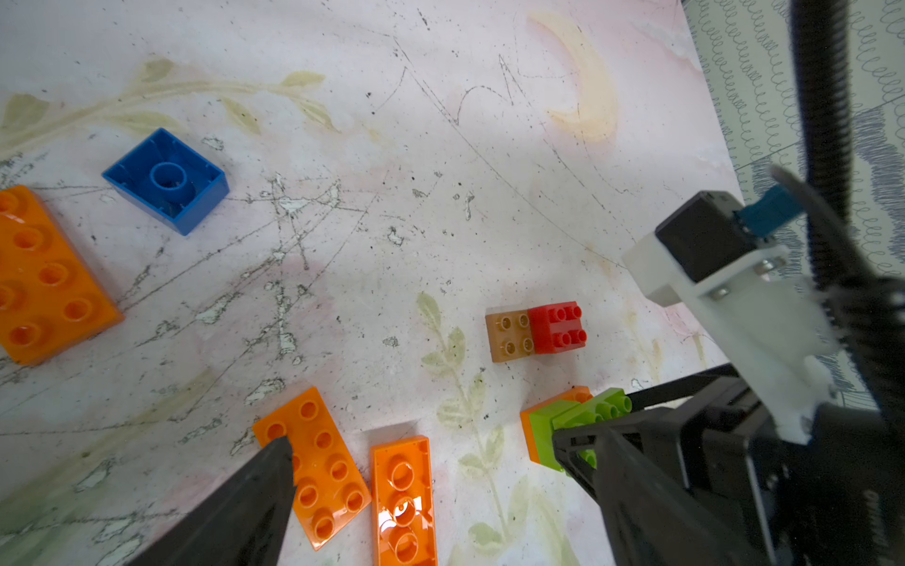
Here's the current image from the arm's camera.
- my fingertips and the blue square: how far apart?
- 171 mm.
